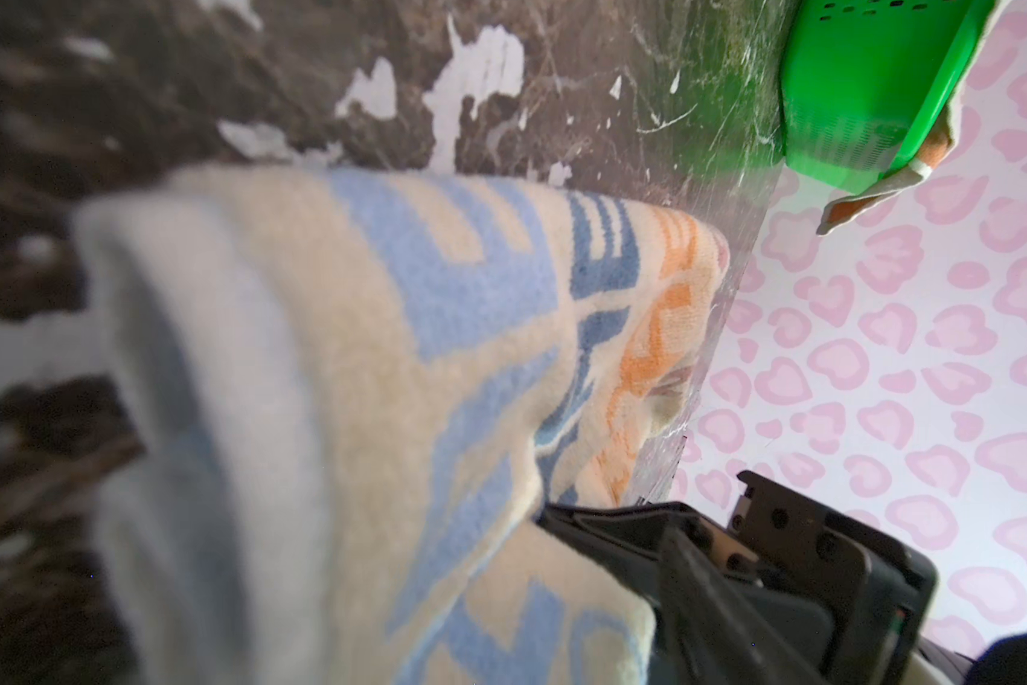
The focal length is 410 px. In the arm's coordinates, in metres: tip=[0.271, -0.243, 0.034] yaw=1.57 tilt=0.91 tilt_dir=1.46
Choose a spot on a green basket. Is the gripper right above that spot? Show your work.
Green basket: at (889, 24)
Where the gripper would land: (505, 556)
Offset right in the image ~ 0.348 m
Offset up in the image ~ 0.110 m
Image right, in the arm's axes = (cos(yaw), sin(yaw)) = (cos(1.57), sin(1.57)) = (0.001, 1.000)
Image up, in the arm's axes = (-sin(yaw), cos(yaw)) = (-1.000, 0.001)
Move = offset right * image right + offset up * image up = 0.348 * (0.001, 1.000) + 0.110 * (-1.000, 0.001) = (-0.110, 0.348) m
Goal = tip + move = (0.271, -0.243) + (-0.110, 0.348) = (0.161, 0.105) m
Length of the move = sqrt((-0.110)**2 + 0.348**2) = 0.365 m
Lined up (within 0.02 m)? 0.365 >= 0.02, so no
